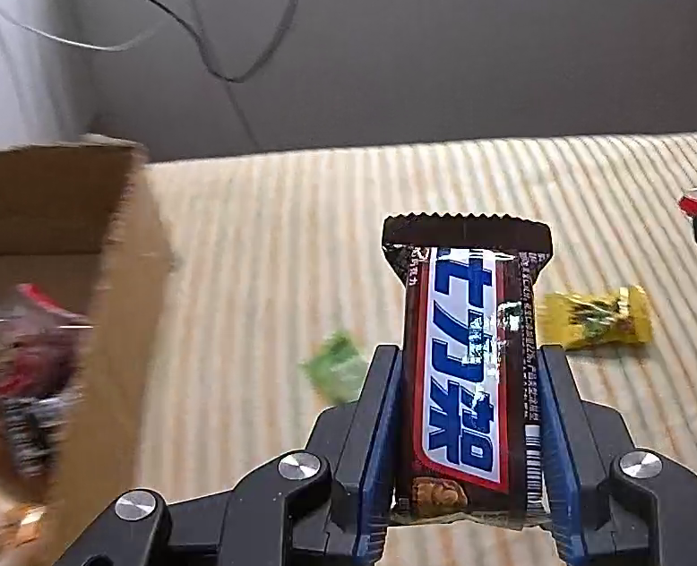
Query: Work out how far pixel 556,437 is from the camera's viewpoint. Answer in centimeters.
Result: 8.6
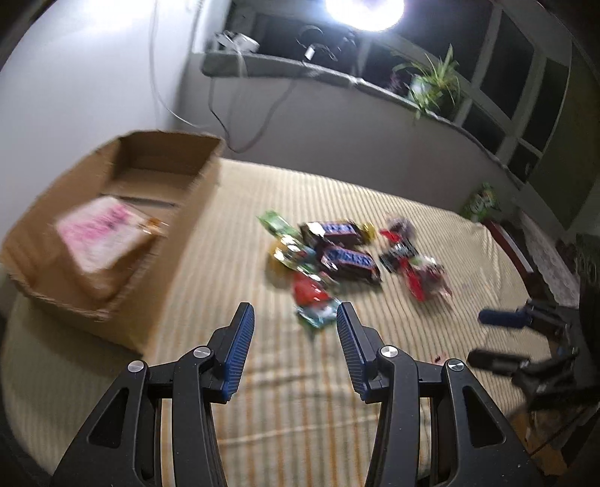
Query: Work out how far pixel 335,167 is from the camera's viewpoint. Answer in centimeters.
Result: 70.0
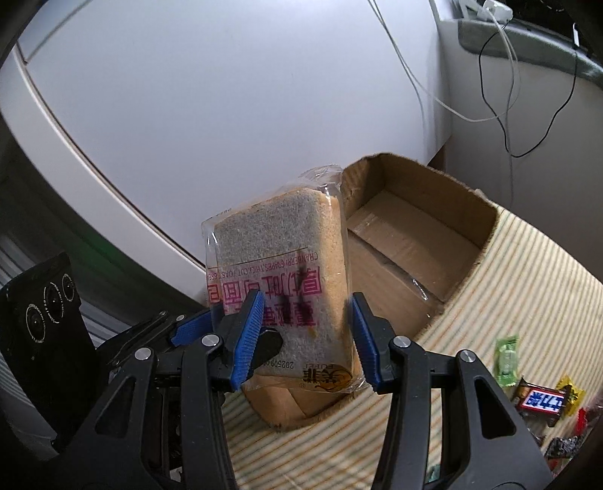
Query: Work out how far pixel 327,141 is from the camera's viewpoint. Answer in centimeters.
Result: 27.8
